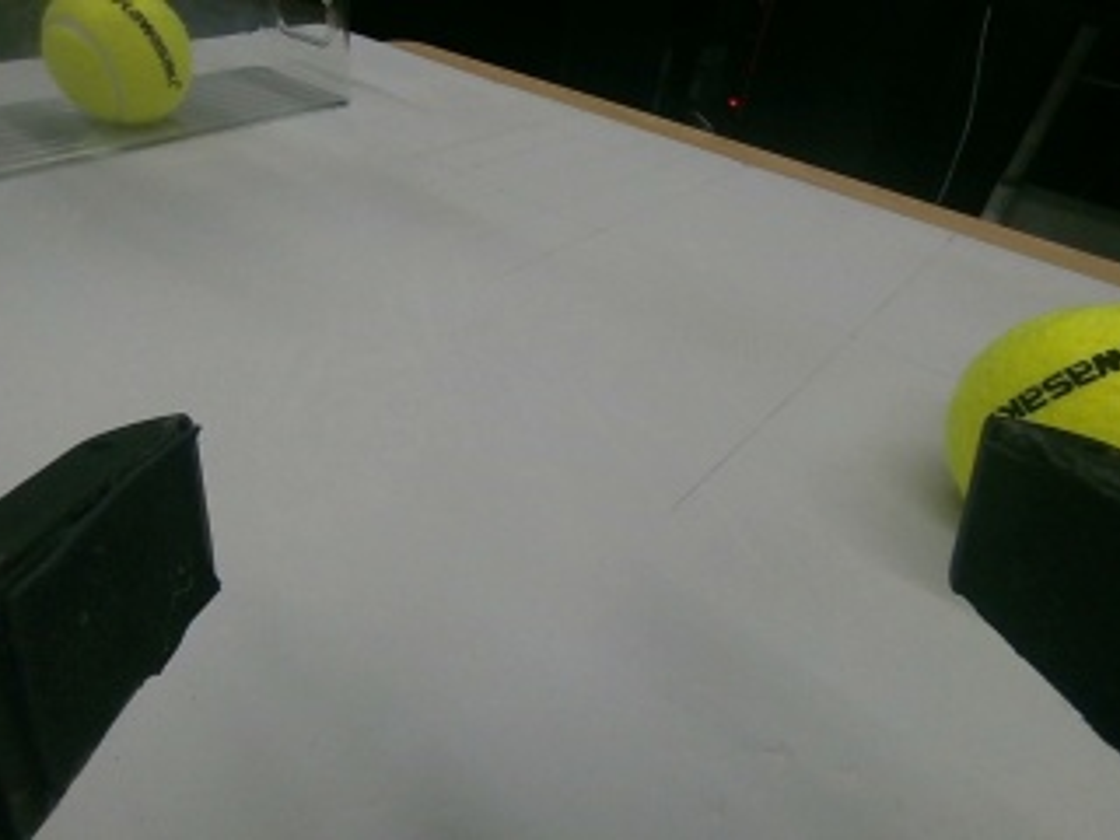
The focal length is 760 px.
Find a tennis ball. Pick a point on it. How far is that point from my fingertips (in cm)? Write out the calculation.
Where the fingertips would meet: at (576, 464), depth ≈ 11.2 cm
Tennis ball: at (113, 43), depth ≈ 33.8 cm
Forward = object depth - fingertip depth = 33.8 - 11.2 = 22.6 cm
Right of the fingertips ≈ -18.9 cm
Down from the fingertips ≈ -17.5 cm
Straight-line distance = √(forward² + right² + down²) = √(22.6² + (-18.9)² + (-17.5)²) = 34.3 cm
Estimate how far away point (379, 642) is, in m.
0.16
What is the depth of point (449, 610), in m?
0.17
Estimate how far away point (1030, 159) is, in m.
1.32
